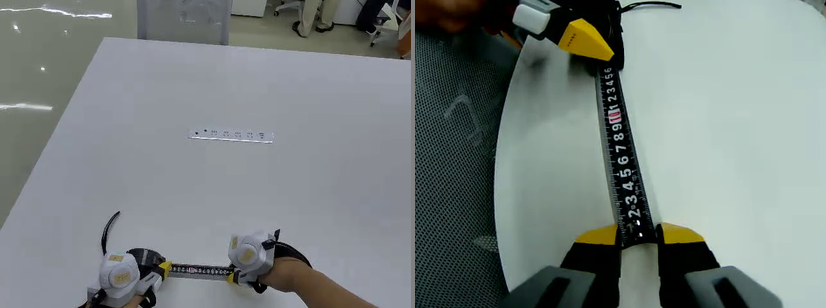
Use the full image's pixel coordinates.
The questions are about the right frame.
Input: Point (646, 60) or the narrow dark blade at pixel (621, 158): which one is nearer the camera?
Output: The narrow dark blade at pixel (621, 158)
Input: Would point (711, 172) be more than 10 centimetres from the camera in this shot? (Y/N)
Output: Y
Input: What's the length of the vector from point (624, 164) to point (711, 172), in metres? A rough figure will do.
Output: 0.07 metres
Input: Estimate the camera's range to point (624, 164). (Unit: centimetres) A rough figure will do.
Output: 14 centimetres
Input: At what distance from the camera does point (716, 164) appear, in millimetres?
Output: 140 millimetres
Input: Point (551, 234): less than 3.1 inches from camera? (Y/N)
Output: N
